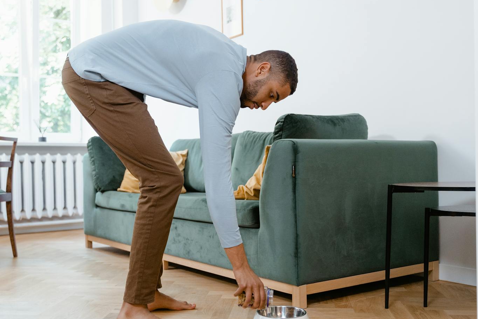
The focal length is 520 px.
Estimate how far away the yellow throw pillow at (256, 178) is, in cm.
236.7
